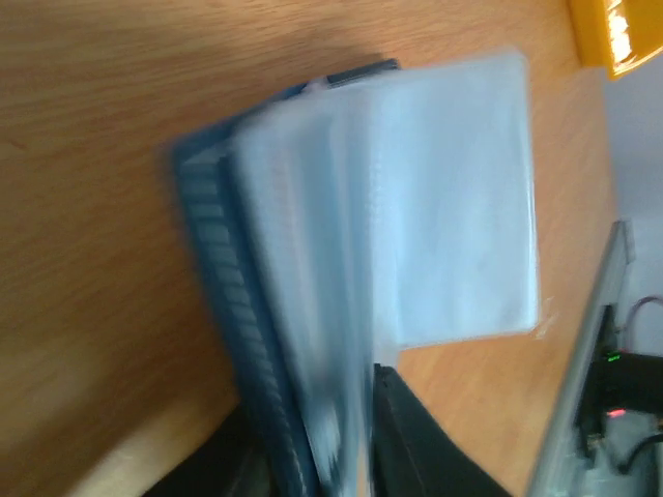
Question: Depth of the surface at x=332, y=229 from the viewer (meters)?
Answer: Looks like 0.11 meters.

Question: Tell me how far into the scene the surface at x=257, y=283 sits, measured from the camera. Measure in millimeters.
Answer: About 85 millimeters.

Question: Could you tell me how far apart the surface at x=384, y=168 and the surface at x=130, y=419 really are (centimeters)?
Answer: About 10 centimeters apart.

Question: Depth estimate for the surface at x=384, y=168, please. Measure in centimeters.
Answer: Estimated at 14 centimeters.

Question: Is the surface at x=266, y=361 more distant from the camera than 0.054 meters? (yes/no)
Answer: Yes.

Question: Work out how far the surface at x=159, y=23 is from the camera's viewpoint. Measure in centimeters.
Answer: Roughly 10 centimeters from the viewpoint.

